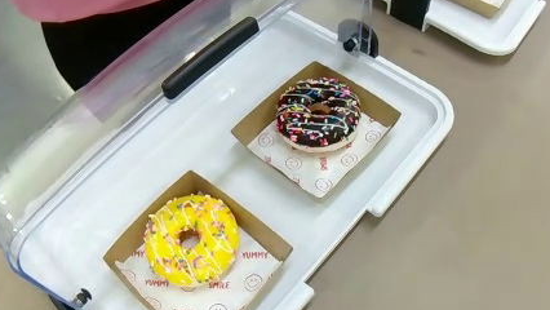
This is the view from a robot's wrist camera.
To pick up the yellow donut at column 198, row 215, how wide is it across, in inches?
3.6 in, roughly.
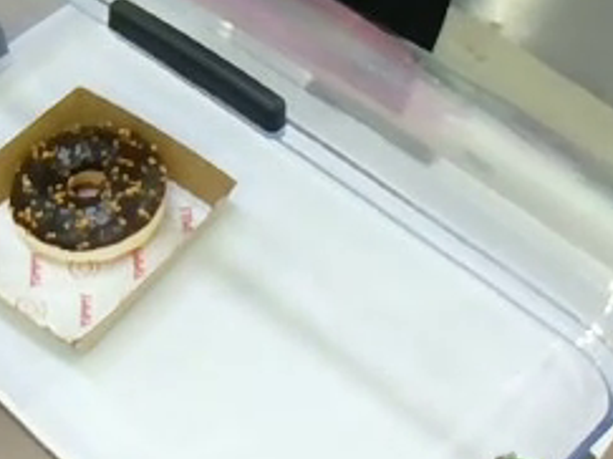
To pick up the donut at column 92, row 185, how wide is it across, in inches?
3.6 in, roughly.
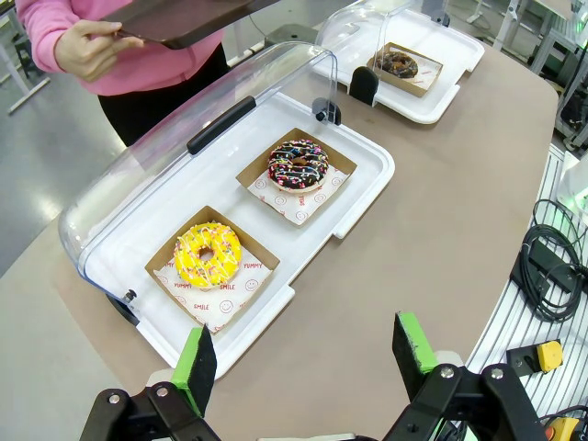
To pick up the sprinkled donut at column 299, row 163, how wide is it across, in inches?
3.5 in, roughly.
